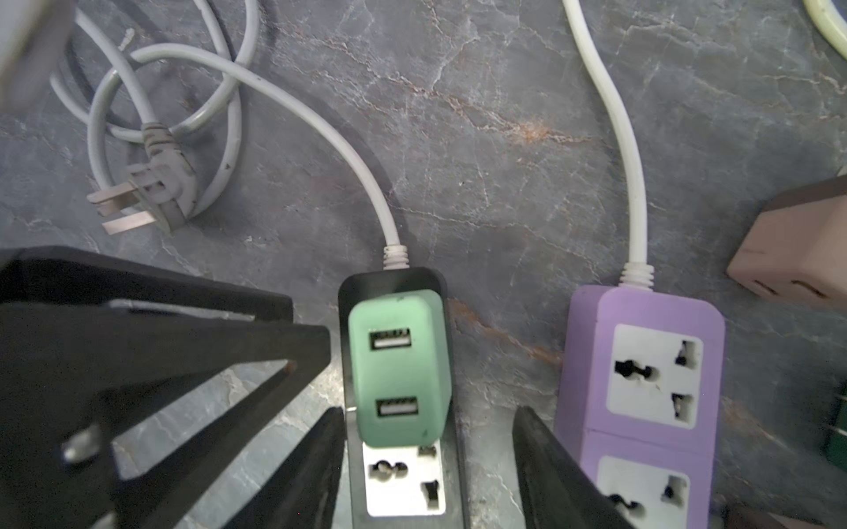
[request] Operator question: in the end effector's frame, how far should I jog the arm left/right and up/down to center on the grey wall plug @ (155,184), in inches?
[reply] Left: 5.3 inches, then up: 2.0 inches.
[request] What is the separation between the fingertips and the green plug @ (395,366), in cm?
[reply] 2.3 centimetres.
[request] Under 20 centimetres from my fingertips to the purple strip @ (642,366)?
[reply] Yes.
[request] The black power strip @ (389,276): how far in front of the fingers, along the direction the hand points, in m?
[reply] 0.056 metres.
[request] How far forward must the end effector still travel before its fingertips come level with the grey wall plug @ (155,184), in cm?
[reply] 8.8 centimetres.
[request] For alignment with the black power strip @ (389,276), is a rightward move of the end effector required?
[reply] No.
